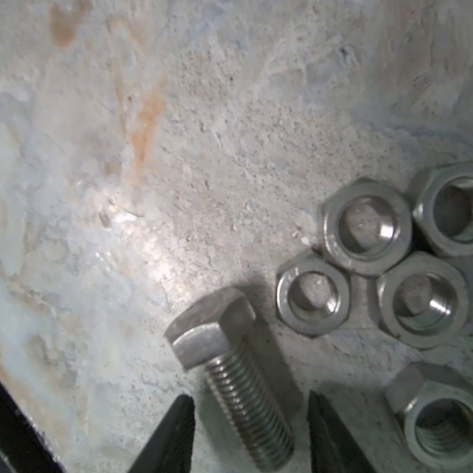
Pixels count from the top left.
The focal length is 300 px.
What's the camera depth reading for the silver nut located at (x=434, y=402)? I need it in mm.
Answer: about 90 mm
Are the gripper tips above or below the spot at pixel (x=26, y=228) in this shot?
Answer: below
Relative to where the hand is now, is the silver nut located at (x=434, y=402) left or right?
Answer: right
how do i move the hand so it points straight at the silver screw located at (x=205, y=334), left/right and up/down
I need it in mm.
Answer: left 10 mm; up 31 mm
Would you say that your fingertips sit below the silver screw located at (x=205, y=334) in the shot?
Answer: yes
